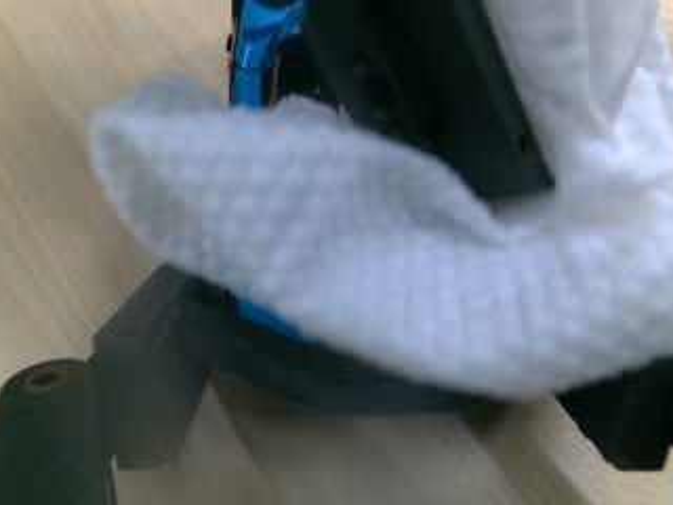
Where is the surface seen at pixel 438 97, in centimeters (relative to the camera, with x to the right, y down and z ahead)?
(1.4, -2.1, 6.2)

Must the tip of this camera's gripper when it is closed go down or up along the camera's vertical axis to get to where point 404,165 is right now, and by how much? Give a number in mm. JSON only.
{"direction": "up", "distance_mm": 18}

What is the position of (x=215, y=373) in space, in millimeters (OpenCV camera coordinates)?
(-27, 27, 101)

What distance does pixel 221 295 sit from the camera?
0.077 m

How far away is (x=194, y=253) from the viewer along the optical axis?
0.064 meters

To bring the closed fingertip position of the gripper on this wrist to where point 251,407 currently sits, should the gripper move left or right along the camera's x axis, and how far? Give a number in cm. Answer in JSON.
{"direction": "left", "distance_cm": 2.5}

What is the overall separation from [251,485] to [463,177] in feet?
0.236

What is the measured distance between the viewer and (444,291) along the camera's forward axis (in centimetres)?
6.2

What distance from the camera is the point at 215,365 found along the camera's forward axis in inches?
2.78

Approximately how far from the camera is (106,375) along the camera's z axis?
0.209 feet

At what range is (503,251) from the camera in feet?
0.211

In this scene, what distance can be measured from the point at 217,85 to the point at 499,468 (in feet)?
0.444

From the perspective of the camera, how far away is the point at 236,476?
9.2 cm

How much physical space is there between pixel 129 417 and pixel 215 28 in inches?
5.73

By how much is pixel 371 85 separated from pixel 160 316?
4.6cm

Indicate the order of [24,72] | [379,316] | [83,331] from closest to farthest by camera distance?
1. [379,316]
2. [83,331]
3. [24,72]

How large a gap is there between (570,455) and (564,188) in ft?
0.201

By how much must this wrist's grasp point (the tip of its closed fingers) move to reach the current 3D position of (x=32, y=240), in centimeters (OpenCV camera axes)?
(-8.8, -0.9, 0.8)

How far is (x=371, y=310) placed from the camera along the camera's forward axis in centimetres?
6.0

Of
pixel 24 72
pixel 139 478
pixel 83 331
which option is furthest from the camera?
pixel 24 72

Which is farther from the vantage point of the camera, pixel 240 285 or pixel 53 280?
pixel 53 280

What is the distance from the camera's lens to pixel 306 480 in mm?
92

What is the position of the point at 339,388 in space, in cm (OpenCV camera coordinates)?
(0.0, 2.0, 6.6)

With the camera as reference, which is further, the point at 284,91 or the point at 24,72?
the point at 24,72

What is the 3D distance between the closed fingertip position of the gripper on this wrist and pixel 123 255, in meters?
0.063

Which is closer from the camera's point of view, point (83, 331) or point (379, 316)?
point (379, 316)

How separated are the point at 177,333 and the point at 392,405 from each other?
35 mm
